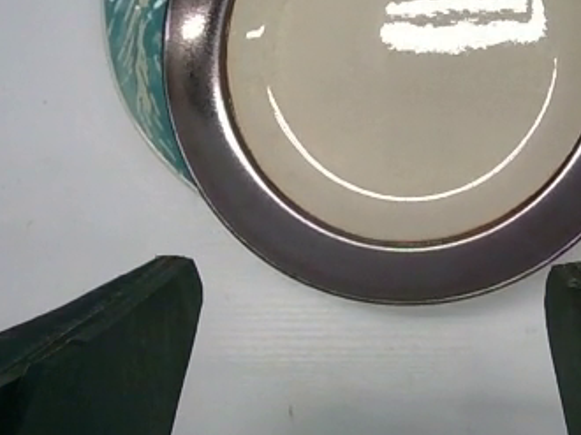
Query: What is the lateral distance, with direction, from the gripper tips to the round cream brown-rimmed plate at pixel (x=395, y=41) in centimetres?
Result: Right: 0.5 cm.
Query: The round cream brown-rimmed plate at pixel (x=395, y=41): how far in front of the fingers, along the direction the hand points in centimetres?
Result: Around 17.5 cm.
